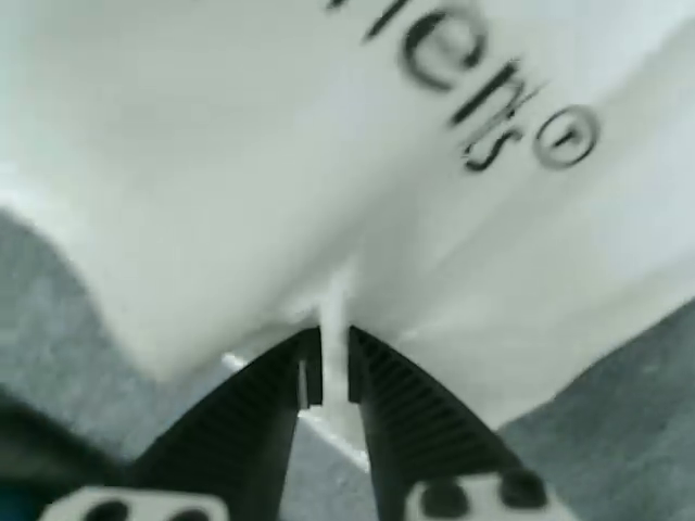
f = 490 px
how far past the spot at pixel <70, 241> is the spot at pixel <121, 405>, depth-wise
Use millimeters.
Around 25 mm
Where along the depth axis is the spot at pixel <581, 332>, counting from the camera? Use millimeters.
Around 135 mm
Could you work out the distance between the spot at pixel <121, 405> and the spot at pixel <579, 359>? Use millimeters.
Around 126 mm
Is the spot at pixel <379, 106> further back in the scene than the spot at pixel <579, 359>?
No
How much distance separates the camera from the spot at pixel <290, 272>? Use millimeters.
Around 115 mm
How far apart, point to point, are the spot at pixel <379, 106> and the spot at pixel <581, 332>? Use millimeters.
Around 85 mm
